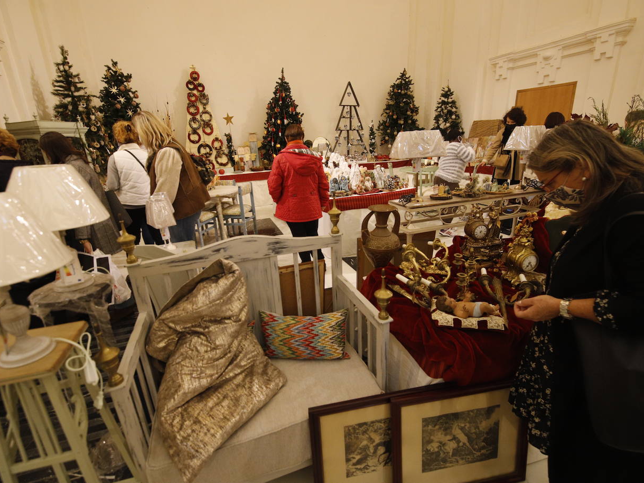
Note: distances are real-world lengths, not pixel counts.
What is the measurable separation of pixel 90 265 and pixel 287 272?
1.88 m

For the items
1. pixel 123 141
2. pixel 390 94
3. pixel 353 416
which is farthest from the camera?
pixel 390 94

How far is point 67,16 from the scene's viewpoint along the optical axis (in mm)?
5859

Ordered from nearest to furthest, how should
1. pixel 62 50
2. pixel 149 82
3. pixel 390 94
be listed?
1. pixel 62 50
2. pixel 149 82
3. pixel 390 94

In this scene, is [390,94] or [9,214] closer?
[9,214]

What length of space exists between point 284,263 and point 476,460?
2.69 meters

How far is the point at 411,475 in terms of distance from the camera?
58.2 inches

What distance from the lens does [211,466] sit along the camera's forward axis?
131 centimetres

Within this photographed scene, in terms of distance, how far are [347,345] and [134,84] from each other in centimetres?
704

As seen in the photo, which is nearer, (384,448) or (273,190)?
(384,448)

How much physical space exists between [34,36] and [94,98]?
1.18 meters

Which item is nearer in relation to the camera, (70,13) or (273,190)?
(273,190)

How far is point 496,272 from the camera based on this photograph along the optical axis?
2.06m

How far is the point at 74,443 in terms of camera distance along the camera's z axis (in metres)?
1.08

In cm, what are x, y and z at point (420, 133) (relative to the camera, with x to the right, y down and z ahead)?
(88, -96, 295)

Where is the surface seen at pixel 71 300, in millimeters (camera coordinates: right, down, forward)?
(-959, 227, 1271)

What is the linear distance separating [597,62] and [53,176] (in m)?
6.88

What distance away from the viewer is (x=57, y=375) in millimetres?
1877

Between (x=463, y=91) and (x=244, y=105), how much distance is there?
498 centimetres

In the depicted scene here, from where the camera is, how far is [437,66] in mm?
8097

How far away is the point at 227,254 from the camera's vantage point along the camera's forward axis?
5.46 feet

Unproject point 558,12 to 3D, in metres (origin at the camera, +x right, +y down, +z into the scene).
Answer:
(3.89, -3.77, 5.45)

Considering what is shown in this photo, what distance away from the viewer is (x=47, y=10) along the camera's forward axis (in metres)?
5.68
